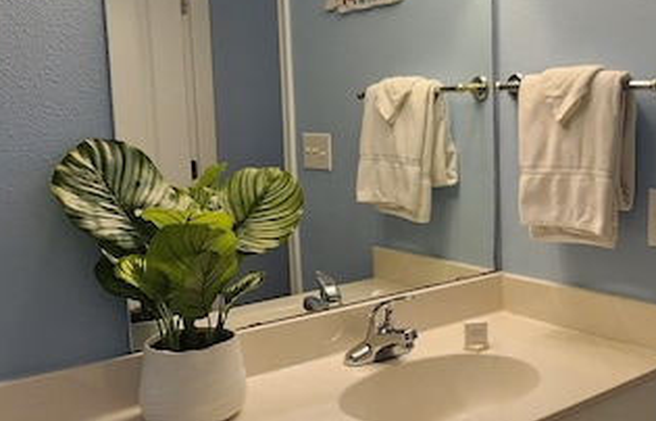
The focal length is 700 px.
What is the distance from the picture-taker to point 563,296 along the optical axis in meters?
1.74

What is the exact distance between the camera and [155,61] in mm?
1286

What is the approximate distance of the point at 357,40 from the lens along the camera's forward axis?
164 cm

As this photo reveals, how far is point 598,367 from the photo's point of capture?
1471 mm

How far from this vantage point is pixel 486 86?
1.83m

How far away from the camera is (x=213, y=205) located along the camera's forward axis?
1.24 metres

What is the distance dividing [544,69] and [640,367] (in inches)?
27.4

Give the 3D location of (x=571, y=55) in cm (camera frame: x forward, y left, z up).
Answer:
(167, -55, 35)

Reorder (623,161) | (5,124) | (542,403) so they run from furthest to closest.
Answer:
(623,161) > (542,403) > (5,124)

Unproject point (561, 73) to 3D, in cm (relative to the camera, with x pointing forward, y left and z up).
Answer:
(159, -50, 30)

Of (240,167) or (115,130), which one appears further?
(240,167)

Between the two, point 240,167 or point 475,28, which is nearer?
point 240,167

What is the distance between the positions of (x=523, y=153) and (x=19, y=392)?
118 cm

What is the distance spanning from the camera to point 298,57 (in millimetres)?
1556

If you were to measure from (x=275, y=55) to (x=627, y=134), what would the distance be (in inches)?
29.6

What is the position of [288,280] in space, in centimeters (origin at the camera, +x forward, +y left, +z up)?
(154, 9, -15)

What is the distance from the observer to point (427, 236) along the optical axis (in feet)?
5.85

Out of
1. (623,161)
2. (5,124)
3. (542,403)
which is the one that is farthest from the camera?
(623,161)

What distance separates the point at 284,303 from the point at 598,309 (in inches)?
28.1

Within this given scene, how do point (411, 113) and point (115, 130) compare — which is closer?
point (115, 130)

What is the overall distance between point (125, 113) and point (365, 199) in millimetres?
652

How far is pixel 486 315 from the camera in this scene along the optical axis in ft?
6.06

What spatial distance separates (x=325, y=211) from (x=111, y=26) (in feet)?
2.11
